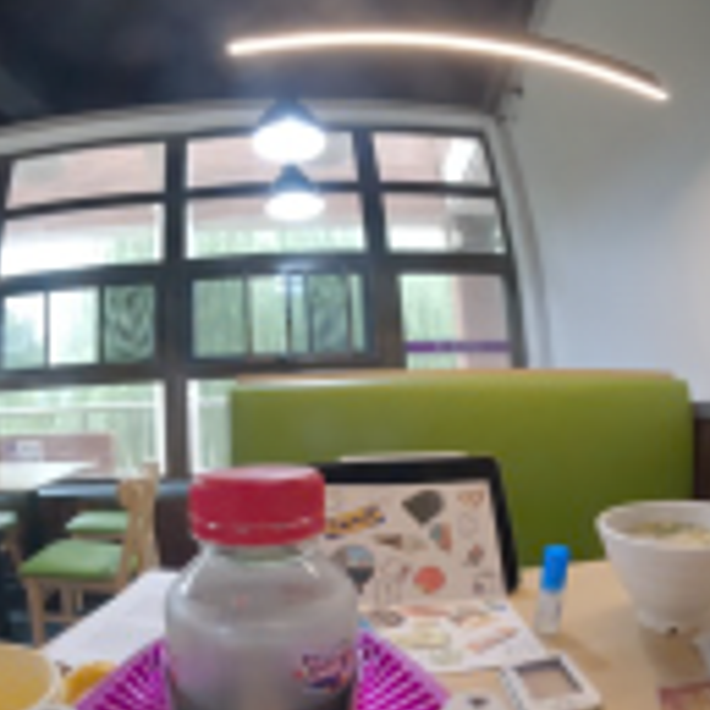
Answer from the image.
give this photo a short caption a bottle on a table in a bright eatery
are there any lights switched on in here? yes, the hanging lamps and the long strip light are on.
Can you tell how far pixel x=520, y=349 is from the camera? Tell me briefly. Roughly 10 ft.
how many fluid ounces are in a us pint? there are 16 fluid ounces in a us pint.
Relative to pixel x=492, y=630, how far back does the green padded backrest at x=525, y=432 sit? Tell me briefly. Depth difference is 2 ft.
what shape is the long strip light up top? a long, thin curved arc
